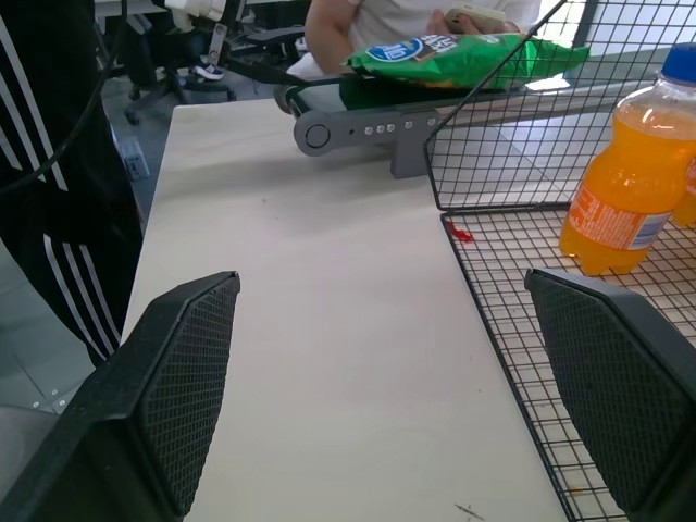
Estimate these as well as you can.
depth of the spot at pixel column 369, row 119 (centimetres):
37.9
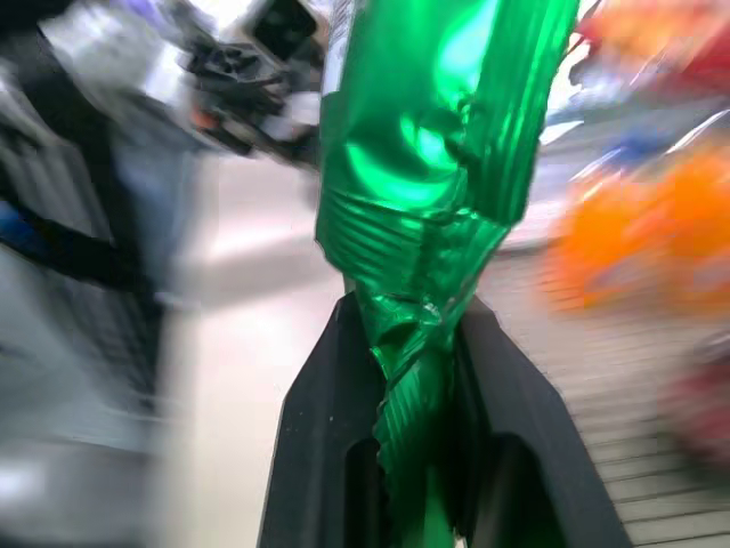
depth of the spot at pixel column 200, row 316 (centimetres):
40.2
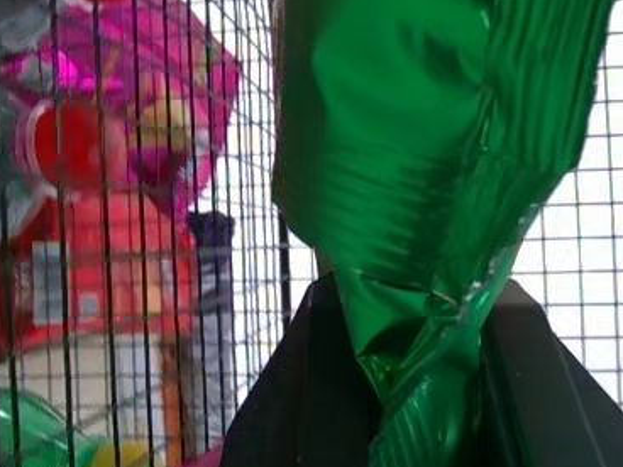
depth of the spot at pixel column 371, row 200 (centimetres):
6.1
